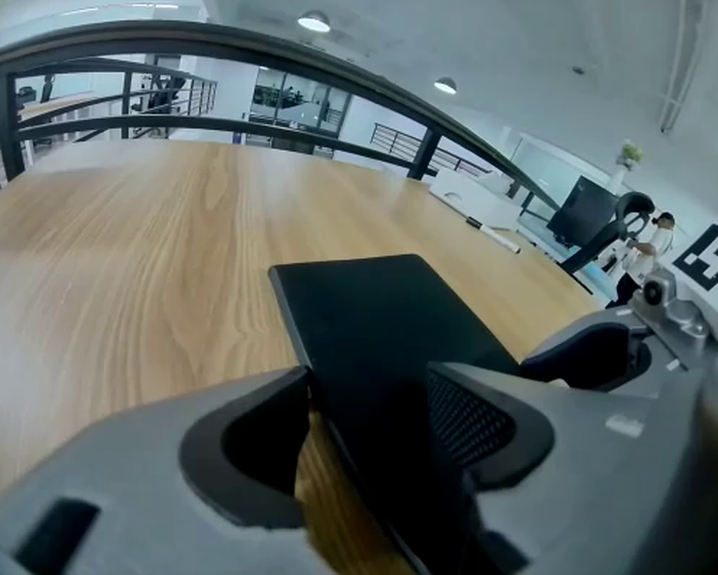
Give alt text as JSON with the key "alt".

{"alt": "Wrist-camera view of a gripper over a flat dark rectangular object on a wooden table in a bright office"}

Looking at this photo, what's the depth of the spot at [400, 246] in inches?

About 10.6 inches from the camera.

Is it the case that the spot at [350, 457] lies farther from the camera than the spot at [424, 211]? (Y/N)

N

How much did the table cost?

Can't tell from the photo.

Depth-wise, which is further back, the spot at [442, 104] or the spot at [545, 278]?

The farther one is the spot at [442, 104].

Which has the larger depth value, the notebook @ [373, 315] or the spot at [558, 311]?

the spot at [558, 311]

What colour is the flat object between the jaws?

Black.

